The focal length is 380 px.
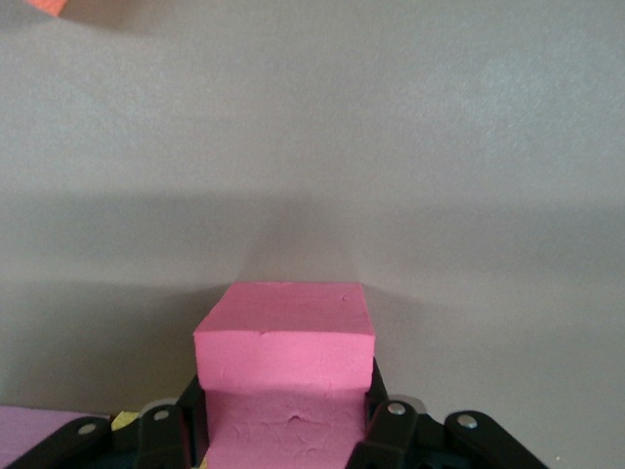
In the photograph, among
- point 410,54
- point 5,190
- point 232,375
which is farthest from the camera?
point 5,190

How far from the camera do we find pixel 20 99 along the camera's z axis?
0.167m

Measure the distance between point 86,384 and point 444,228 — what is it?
0.637ft

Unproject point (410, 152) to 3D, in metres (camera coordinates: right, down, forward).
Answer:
(0.041, -0.036, 0.163)

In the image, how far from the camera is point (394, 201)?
0.167 m

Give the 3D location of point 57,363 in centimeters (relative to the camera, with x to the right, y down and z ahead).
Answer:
(-13.2, 6.5, 19.1)

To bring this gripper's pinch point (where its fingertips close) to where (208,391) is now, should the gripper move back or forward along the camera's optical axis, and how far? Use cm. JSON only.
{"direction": "back", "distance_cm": 4.1}

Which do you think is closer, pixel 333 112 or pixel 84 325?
pixel 333 112

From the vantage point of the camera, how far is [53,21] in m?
0.160

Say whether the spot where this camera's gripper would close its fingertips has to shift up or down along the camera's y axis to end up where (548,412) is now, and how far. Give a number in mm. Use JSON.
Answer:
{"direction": "down", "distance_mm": 27}

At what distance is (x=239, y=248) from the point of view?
171 millimetres

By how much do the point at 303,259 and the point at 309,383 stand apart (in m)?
0.064

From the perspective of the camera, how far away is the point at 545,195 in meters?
0.164

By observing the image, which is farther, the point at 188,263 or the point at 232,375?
the point at 188,263

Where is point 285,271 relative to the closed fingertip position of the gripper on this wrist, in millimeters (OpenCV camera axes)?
(-3, -44, 9)

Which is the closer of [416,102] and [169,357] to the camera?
[416,102]

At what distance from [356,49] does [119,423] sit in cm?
20.8

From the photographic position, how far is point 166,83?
161 mm

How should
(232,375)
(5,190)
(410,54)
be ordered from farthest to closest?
(5,190) > (410,54) > (232,375)

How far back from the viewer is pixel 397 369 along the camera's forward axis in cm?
18.3

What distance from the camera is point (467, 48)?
15.4cm

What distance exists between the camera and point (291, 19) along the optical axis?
6.04 inches

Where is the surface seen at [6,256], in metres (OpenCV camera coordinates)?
(-0.149, 0.010, 0.181)

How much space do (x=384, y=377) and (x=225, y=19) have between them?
6.95 inches

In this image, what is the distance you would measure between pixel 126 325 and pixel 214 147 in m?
0.097

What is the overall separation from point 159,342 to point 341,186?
11.5 centimetres

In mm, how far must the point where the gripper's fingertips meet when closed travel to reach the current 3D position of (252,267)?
50
